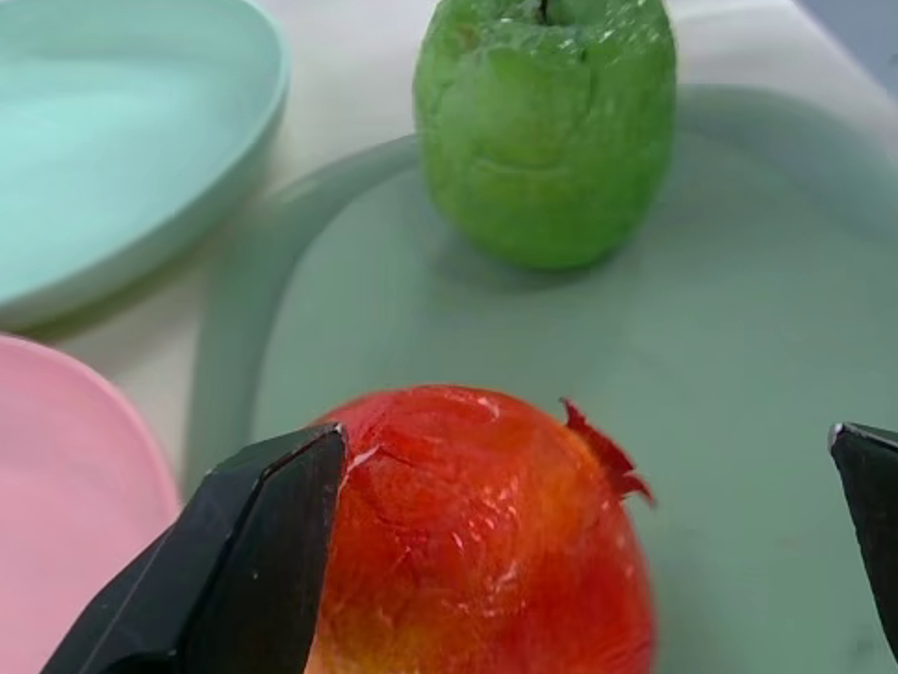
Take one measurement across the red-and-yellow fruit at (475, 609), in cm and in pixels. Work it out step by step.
Actual size ≈ 4.9 cm
Edge pixels: (325, 592), (651, 631)
Size in the image = sqrt((651 - 325)^2 + (631 - 592)^2) = 328 px
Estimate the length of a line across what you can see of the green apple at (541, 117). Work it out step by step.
Actual size ≈ 6.2 cm
Edge pixels: (414, 117), (674, 117)
Size in the image = 674 - 414 = 260 px
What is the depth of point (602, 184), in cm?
16.8
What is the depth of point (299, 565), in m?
0.09
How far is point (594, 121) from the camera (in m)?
0.16
